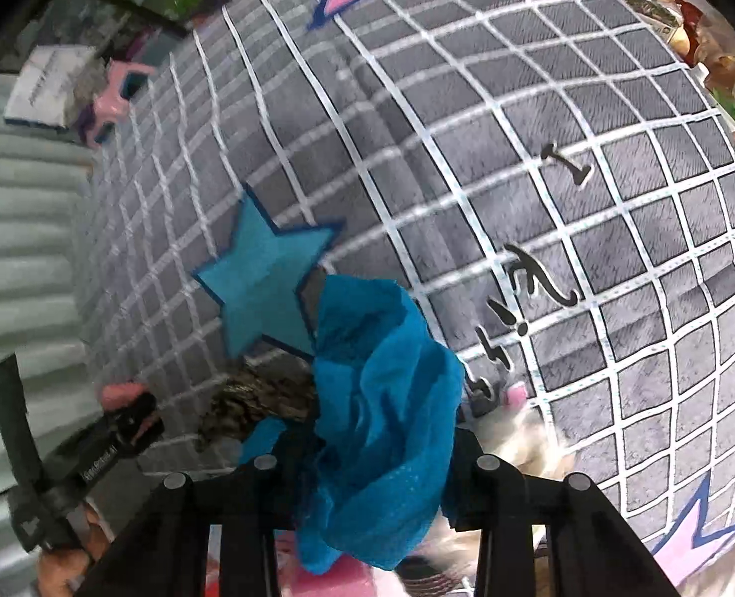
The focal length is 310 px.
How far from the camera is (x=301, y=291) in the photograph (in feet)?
0.580

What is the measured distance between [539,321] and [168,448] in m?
0.341

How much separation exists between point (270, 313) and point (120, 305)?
0.685ft

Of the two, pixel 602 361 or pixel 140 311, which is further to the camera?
pixel 140 311

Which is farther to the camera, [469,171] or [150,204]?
[150,204]

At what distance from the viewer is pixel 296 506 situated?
0.204 ft

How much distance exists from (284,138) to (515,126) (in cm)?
13.4

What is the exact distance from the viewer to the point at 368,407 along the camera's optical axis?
3.17 inches

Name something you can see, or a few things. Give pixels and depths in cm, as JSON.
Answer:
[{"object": "pink spongy block", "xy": [334, 588], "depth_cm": 10.8}, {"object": "bright blue cloth", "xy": [379, 408], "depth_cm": 8.1}]

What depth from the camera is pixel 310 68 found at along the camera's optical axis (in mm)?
161

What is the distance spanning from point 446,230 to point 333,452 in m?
0.112

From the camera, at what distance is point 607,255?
0.392 feet

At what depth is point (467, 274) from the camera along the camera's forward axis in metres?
0.144

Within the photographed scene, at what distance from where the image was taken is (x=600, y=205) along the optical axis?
0.119 m

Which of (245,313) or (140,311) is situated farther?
(140,311)

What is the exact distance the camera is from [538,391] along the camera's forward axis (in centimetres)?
13.5

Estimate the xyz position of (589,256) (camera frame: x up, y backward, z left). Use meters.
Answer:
(0.023, -0.123, -0.109)

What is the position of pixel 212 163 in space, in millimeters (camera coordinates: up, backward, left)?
(101, -192, 113)
